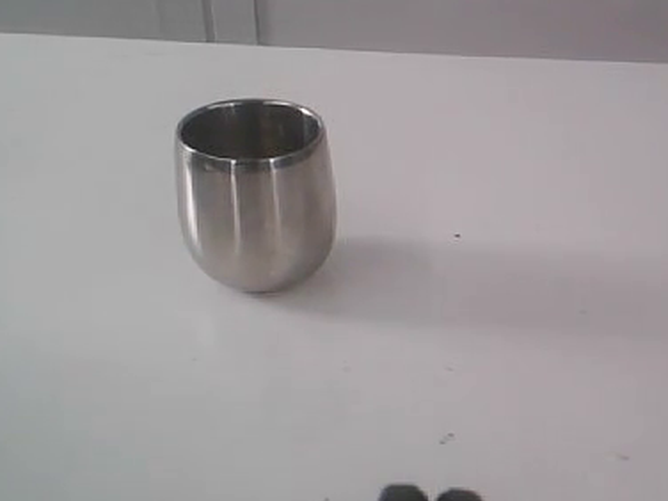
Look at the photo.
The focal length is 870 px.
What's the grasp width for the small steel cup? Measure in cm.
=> 7.1
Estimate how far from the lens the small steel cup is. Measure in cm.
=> 39.8
